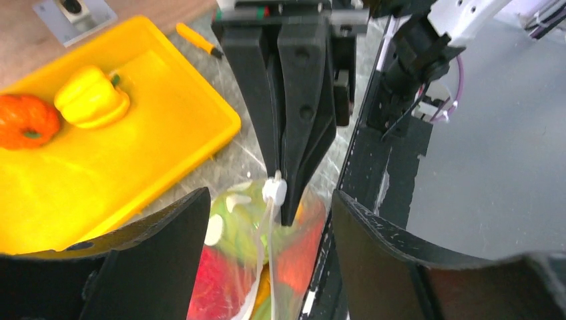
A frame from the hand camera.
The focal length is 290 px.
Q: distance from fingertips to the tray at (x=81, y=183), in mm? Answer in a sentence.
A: Measured at the fingertips, my distance to the tray at (x=81, y=183) is 388 mm.
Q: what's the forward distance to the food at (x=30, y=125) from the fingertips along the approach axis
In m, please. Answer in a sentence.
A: The along-axis distance from the fingertips to the food at (x=30, y=125) works out to 0.188 m.
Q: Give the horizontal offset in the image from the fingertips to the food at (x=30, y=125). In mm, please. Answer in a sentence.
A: The lateral move that lines the hand up with the food at (x=30, y=125) is 324 mm to the left.
